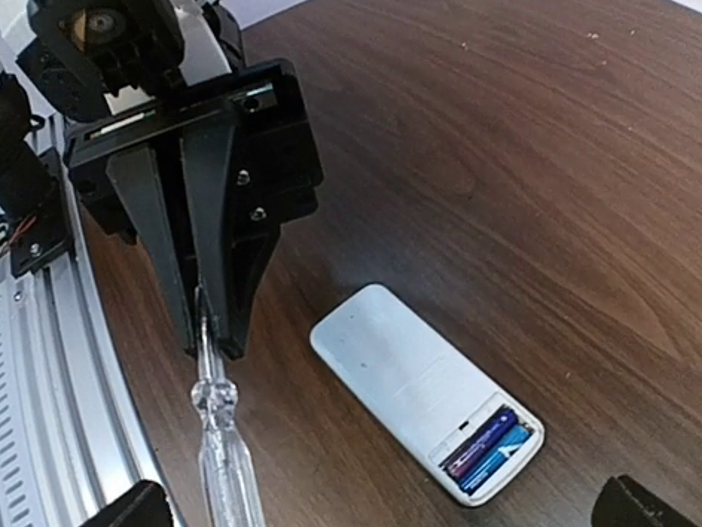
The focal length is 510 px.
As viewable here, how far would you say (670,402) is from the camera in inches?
8.74

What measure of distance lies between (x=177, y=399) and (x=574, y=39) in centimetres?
48.5

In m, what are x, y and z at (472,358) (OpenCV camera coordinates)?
(0.066, 0.052, 0.267)

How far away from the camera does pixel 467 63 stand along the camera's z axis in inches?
17.69

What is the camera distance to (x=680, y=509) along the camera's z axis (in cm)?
18.7

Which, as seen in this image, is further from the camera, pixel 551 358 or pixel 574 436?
pixel 551 358

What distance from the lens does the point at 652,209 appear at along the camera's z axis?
29.9 centimetres

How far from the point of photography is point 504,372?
25.7cm

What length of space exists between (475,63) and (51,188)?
1.420ft

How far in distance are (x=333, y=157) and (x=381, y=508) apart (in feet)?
0.88

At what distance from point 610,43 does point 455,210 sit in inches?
11.28

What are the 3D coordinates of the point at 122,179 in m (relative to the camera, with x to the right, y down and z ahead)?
(-0.080, -0.029, 0.163)

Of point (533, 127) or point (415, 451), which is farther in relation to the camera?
point (533, 127)

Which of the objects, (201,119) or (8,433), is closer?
(201,119)

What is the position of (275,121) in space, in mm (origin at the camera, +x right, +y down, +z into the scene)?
(-30, -56, 195)

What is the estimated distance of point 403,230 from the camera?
1.094 ft

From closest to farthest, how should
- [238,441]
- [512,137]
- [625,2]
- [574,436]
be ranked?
[238,441] → [574,436] → [512,137] → [625,2]

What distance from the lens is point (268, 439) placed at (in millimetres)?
262

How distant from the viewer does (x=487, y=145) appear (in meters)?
0.37

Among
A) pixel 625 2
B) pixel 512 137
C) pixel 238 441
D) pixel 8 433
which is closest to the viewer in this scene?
pixel 238 441

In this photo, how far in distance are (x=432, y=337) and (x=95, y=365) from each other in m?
0.23

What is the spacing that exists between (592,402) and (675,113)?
0.28 meters

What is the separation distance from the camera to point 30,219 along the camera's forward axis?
1.381 feet
